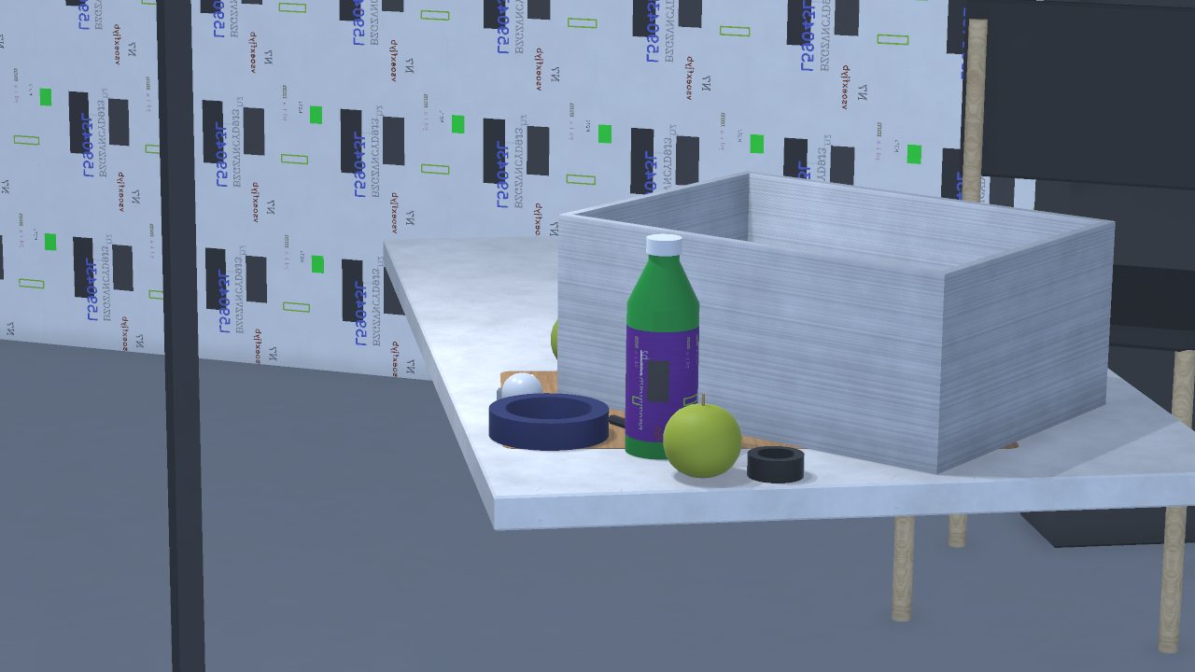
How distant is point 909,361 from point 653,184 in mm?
2874

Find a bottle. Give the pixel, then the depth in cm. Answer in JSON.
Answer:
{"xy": [659, 347], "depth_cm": 241.2}

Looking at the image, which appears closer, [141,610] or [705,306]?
[705,306]

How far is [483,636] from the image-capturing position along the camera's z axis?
4.052 metres

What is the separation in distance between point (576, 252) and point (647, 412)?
222mm

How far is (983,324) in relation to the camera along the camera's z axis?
2.425 m

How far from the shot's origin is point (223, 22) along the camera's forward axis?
546.2cm

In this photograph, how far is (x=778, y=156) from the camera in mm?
5161

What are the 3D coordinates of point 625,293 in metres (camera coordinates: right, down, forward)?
(0.024, -0.038, 2.565)

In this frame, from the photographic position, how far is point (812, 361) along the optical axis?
2.455m

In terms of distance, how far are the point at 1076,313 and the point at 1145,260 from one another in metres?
1.885

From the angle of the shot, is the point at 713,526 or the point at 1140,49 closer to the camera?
the point at 1140,49

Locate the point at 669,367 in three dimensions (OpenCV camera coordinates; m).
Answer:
(0.061, 0.026, 2.416)

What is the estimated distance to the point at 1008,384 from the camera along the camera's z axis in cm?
247.7

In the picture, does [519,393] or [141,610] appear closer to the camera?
[519,393]

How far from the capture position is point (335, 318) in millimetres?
5518

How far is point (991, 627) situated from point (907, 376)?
178.0 centimetres

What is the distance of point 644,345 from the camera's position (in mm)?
2416
